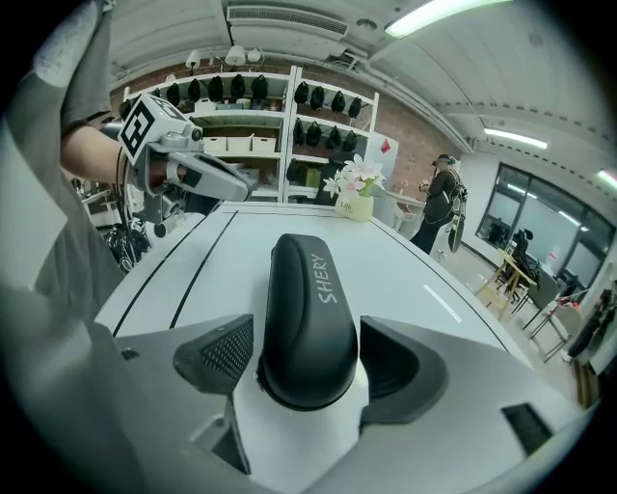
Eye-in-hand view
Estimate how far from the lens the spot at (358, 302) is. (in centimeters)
17.1cm
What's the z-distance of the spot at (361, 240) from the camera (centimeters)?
32.9cm
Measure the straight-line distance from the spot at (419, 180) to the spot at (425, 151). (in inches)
27.4in
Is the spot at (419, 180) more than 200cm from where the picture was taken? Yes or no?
Yes
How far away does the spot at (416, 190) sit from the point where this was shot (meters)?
2.829m
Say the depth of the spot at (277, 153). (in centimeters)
140.2cm
